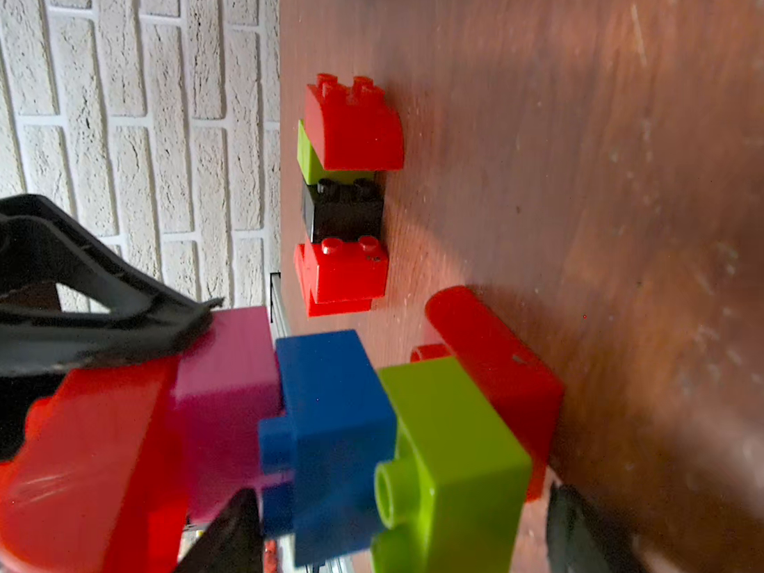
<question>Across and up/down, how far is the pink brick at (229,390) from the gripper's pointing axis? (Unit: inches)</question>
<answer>Left by 1.5in; up by 0.8in.</answer>
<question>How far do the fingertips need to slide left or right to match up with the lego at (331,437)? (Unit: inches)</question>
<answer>Left by 0.6in.</answer>
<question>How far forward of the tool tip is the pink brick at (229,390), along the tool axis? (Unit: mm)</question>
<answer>About 11mm.</answer>
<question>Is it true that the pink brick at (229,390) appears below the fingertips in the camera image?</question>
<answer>No.</answer>
